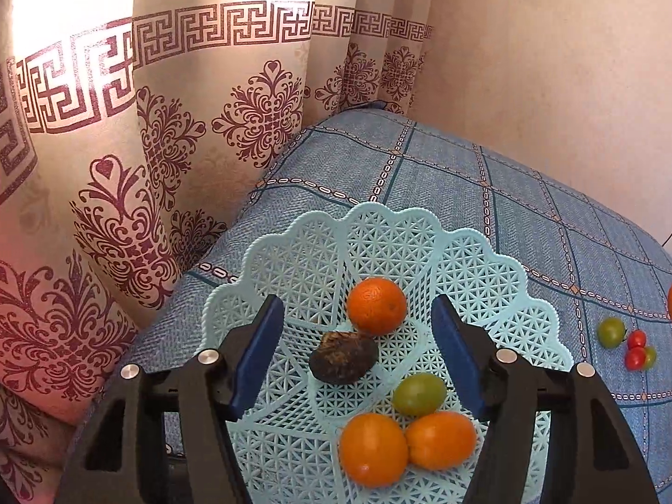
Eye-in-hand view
Does the pale turquoise lattice basket @ (498,285) need moving right or left to be centred horizontally in the frame? Answer in JSON.
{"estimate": "left"}
In the picture, would the orange @ (376,305) be moved right or left to get to the pale turquoise lattice basket @ (498,285)? Answer in JSON.
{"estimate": "right"}
Compared with the dark brown wrinkled fruit @ (343,357), is the pale turquoise lattice basket @ (498,285) on the right or the left in the picture? Answer in JSON.
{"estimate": "right"}
In the frame, which way do you look from the green fruit @ (420,394) to find the pale turquoise lattice basket @ (498,285): down or up? Answer in JSON.
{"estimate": "up"}
